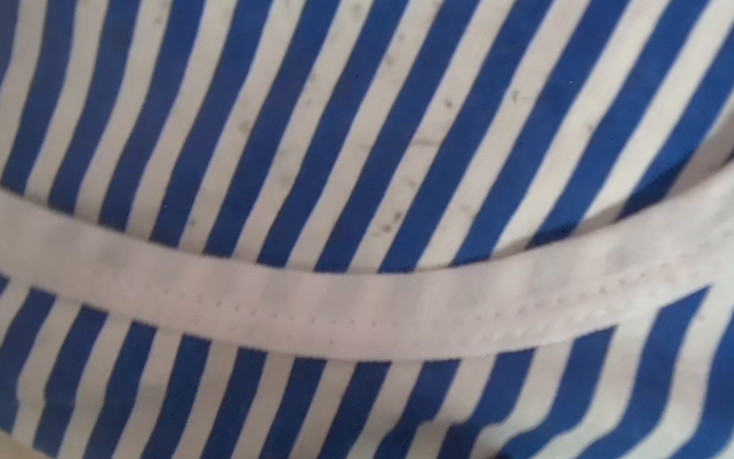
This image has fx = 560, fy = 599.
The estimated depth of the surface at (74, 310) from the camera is 97 mm.
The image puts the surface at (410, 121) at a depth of 82 mm.
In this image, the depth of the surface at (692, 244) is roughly 78 mm.
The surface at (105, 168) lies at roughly 90 mm from the camera.
